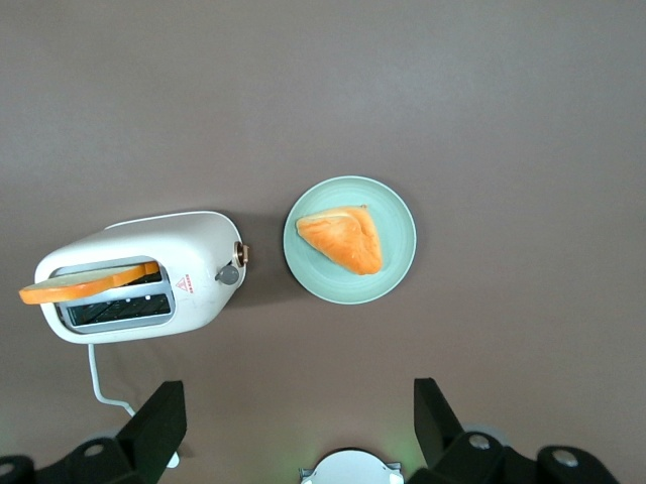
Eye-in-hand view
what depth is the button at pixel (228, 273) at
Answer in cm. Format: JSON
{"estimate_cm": 47.4}
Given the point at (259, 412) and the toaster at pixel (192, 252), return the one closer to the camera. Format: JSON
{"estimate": "toaster at pixel (192, 252)"}
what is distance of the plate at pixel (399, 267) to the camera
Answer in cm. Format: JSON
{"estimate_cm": 60.2}
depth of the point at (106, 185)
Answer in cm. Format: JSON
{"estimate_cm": 59.8}
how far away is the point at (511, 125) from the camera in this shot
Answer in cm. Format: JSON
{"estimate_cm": 56.1}
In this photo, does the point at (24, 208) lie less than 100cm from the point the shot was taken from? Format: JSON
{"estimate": true}
